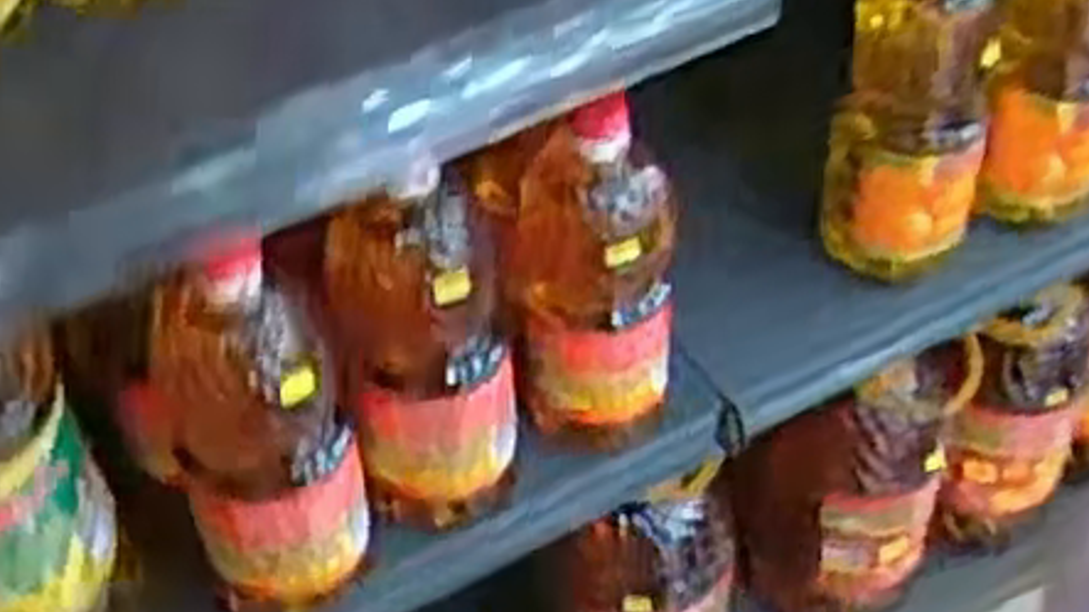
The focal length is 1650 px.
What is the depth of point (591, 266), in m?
1.00
